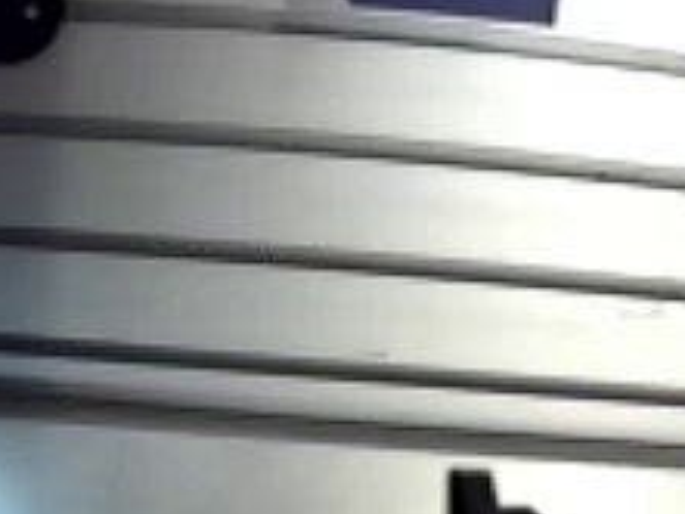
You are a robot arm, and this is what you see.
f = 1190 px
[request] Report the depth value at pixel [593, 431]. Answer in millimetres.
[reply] 531
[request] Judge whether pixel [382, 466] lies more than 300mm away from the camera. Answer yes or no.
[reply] yes
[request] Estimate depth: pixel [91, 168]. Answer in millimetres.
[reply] 503
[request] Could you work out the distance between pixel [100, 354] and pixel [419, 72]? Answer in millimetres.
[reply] 189
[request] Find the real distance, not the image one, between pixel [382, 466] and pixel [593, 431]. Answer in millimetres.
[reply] 98
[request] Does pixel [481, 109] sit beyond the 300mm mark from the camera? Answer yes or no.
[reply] yes
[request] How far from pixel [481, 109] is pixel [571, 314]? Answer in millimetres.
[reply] 99
